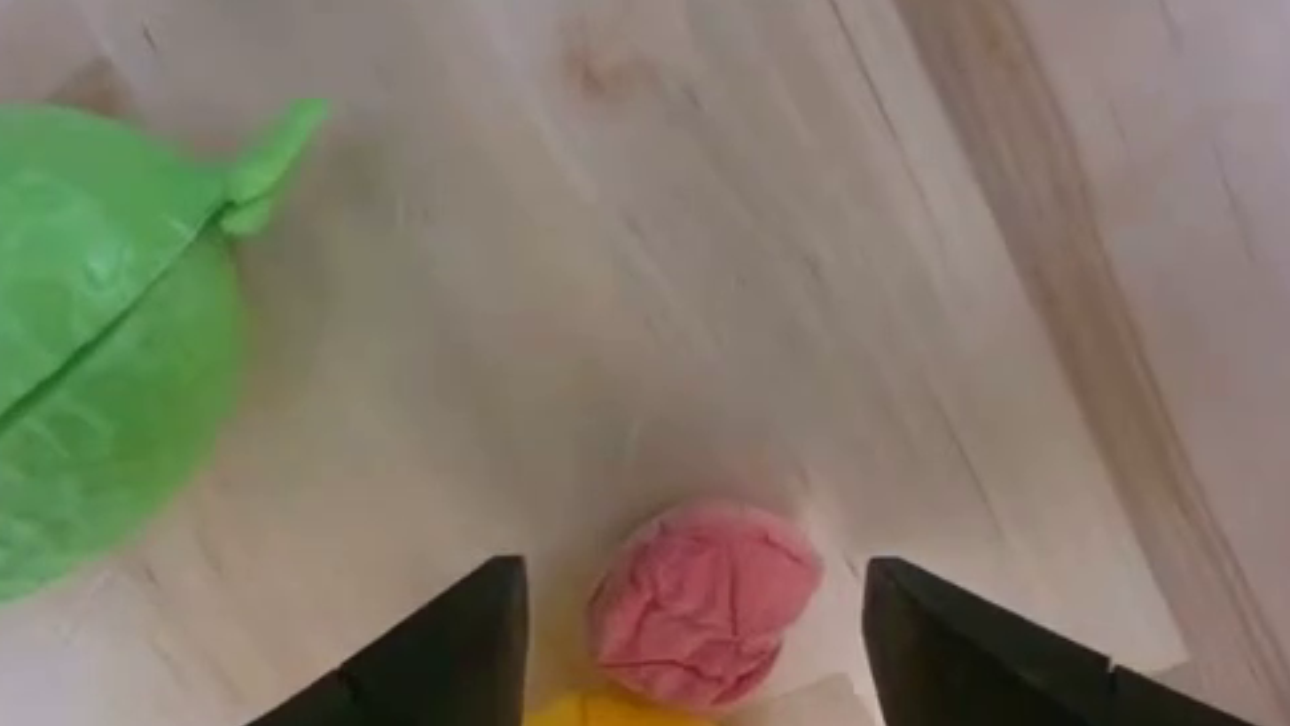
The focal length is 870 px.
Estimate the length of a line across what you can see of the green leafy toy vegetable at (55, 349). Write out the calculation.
Physical span ≈ 5.0 cm
Opposite edges: (55, 107), (55, 578)
Apparent span = 578 - 107 = 471 px
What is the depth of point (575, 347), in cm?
11.8
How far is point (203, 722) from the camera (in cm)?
14.3
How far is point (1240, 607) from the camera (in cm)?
11.7
